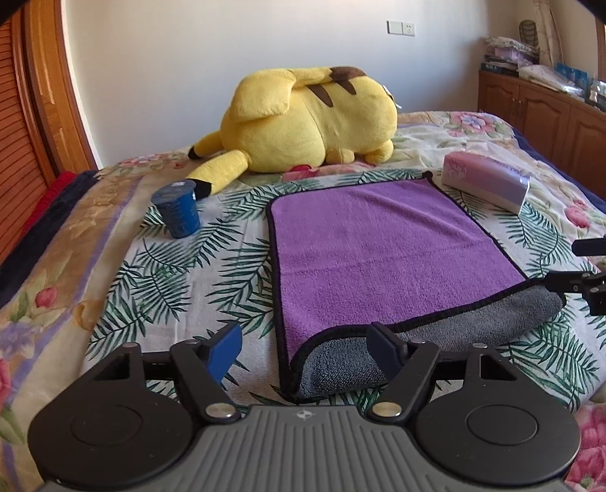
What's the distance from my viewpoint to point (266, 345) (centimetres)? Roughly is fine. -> 22
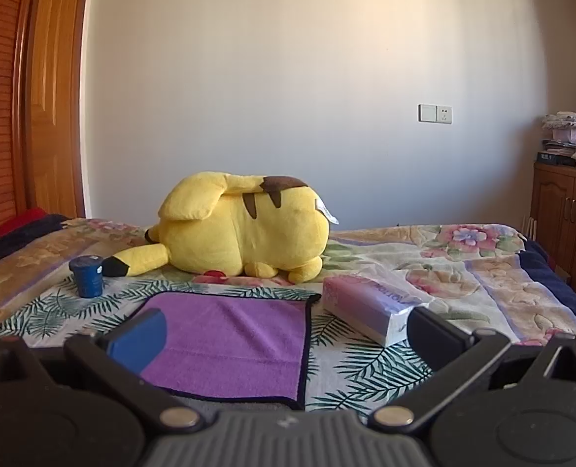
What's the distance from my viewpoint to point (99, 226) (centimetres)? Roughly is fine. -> 98
